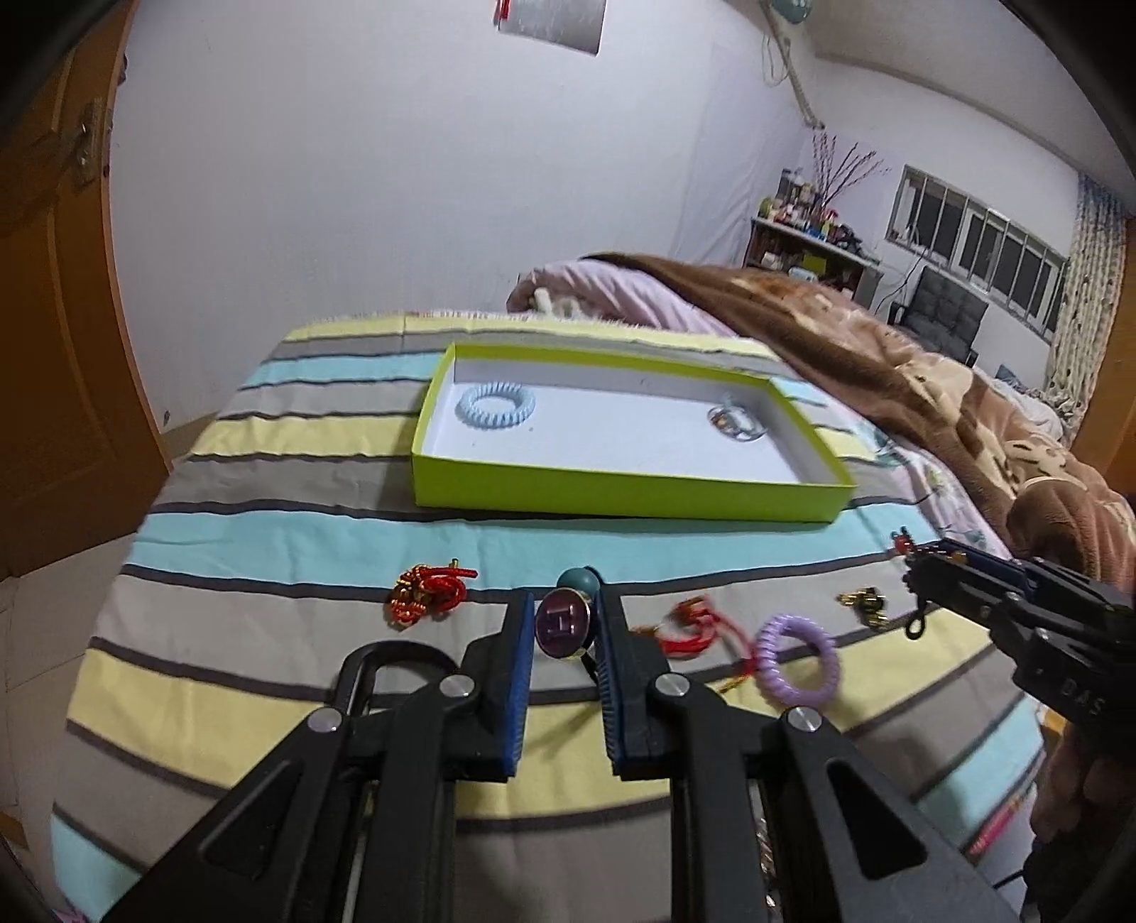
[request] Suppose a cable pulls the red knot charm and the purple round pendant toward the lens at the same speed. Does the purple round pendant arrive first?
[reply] yes
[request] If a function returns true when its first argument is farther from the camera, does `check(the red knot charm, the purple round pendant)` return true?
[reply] yes
